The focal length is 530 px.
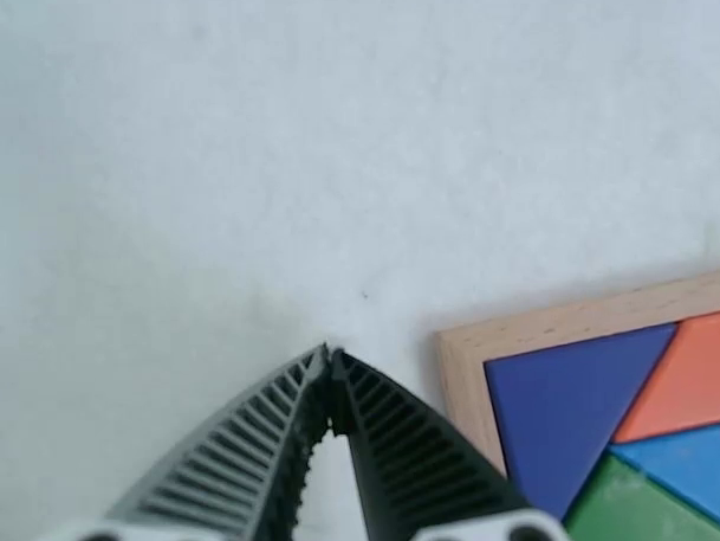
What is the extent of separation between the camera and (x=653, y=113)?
0.470 feet

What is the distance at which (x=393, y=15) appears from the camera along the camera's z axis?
0.15m

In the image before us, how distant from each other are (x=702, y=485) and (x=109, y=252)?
0.17m

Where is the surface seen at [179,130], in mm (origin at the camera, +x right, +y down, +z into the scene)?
(-51, -39, 152)

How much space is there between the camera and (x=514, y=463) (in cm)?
13.4

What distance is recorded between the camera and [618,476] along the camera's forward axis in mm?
132

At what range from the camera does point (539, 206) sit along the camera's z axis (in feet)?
0.47

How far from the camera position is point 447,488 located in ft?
0.27

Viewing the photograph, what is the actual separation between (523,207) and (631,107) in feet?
0.13

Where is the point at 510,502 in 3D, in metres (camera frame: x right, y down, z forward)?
(0.022, 0.034, 0.078)

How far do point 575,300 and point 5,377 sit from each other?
0.16 meters

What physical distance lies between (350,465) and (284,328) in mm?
41

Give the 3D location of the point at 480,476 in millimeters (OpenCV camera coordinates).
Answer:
(19, 32, 83)

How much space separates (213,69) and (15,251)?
0.08m

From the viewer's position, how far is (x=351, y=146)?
0.15m

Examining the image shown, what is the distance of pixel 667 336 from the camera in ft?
0.44

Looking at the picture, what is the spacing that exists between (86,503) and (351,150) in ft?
0.40

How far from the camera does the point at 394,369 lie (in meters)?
0.14
